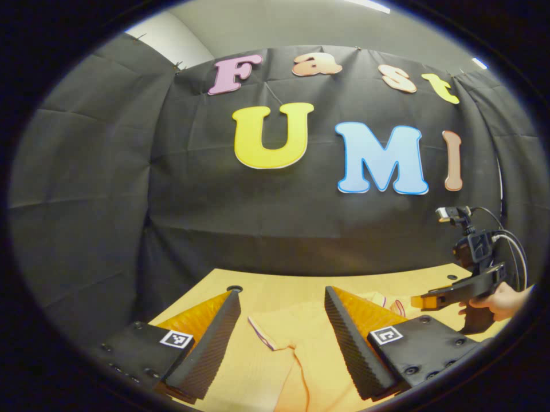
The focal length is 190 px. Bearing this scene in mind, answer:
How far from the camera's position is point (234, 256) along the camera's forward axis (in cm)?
74.8

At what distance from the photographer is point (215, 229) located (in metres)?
0.76

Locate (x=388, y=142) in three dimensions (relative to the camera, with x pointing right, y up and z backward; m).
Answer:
(0.474, 0.308, -0.625)

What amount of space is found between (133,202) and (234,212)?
1.925ft

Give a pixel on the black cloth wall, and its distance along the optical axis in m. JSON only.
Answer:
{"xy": [257, 228], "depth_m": 0.727}

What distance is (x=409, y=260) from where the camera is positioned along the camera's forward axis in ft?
1.98

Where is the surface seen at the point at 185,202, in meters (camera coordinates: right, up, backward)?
(-0.423, 0.022, -0.798)

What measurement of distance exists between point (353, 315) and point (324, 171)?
65.2 cm

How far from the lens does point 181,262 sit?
80.8 cm

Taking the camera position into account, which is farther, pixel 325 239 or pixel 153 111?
pixel 153 111

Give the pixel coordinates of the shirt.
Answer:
(309,349)

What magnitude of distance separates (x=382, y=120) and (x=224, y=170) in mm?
769

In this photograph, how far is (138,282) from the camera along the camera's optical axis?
73.8cm

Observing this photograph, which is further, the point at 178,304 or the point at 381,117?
the point at 381,117

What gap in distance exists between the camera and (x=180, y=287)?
0.82 metres

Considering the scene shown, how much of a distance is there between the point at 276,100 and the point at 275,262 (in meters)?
0.86

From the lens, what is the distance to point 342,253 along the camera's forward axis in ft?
2.18

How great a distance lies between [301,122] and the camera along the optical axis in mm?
733

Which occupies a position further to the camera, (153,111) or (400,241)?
(153,111)
